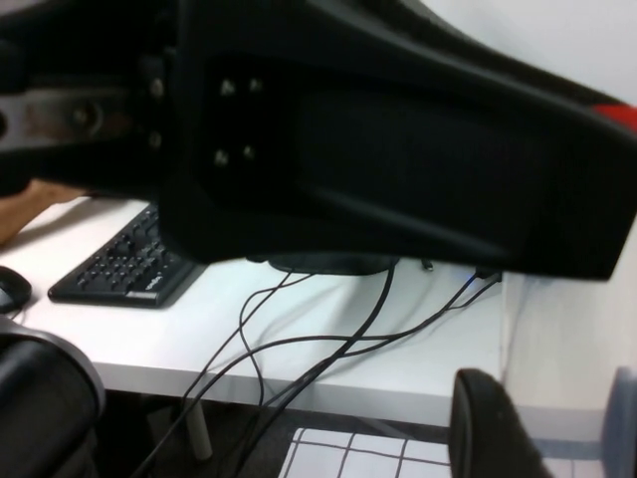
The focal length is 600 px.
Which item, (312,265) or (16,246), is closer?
(312,265)

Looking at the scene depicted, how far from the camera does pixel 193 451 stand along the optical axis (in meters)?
1.610

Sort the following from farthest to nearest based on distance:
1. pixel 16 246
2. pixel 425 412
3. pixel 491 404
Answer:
pixel 16 246, pixel 425 412, pixel 491 404

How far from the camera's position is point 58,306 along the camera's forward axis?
2.209 ft

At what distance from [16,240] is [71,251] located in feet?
0.396

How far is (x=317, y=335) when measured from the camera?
54.8cm

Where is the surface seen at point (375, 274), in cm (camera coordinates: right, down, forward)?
(6.8, 3.0, 62.8)

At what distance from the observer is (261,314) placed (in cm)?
59.5

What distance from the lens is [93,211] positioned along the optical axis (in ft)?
3.027

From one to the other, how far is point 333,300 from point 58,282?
12.89 inches

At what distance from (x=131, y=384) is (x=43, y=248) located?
1.143 ft

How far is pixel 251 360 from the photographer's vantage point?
53.1cm

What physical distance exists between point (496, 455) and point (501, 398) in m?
0.018

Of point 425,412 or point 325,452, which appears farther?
point 425,412

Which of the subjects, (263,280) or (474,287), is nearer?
(474,287)

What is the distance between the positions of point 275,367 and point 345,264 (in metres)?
0.163

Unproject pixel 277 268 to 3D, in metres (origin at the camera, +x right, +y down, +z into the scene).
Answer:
(-0.037, 0.026, 0.671)

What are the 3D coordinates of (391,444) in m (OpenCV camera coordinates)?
(0.058, 0.143, 0.432)

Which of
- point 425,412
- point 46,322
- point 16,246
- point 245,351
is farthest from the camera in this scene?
point 16,246

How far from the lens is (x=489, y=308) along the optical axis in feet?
1.795

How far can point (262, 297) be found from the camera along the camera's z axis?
623mm

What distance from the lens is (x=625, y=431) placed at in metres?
0.108

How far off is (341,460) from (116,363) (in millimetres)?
247
